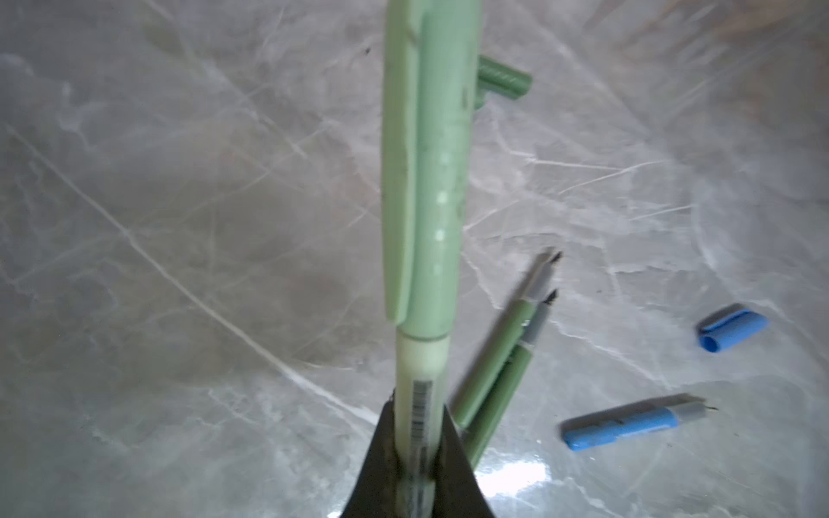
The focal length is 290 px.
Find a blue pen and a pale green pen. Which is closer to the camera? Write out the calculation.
Blue pen: at (663, 418), depth ≈ 19.2 cm
Pale green pen: at (433, 29), depth ≈ 4.0 cm
Depths: 4.0 < 19.2
Answer: pale green pen
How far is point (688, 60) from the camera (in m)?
0.268
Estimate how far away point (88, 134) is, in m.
0.153
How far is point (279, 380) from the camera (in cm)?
15.5
